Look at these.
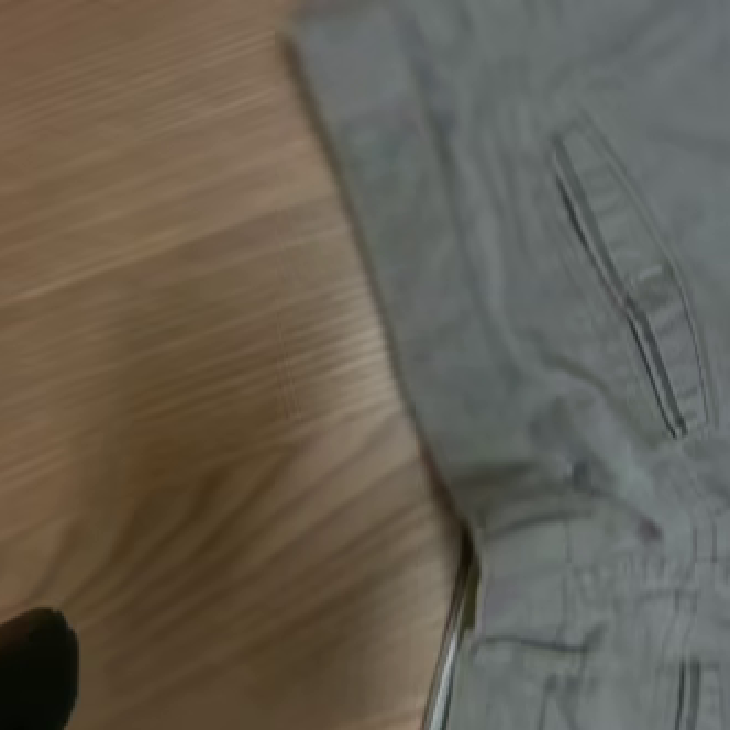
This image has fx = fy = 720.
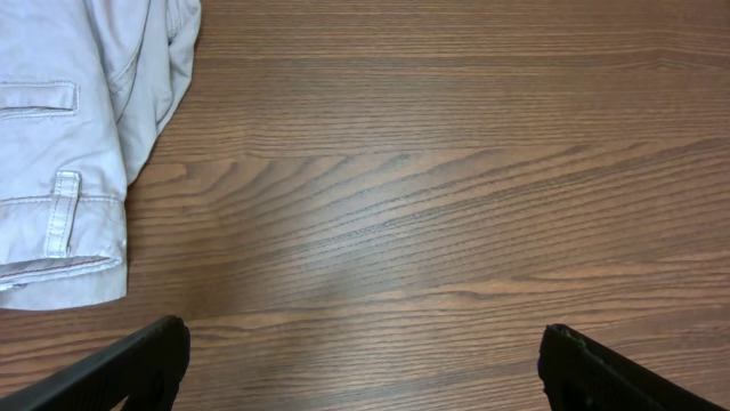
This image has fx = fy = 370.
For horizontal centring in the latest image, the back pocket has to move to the right.
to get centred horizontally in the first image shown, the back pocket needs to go left.
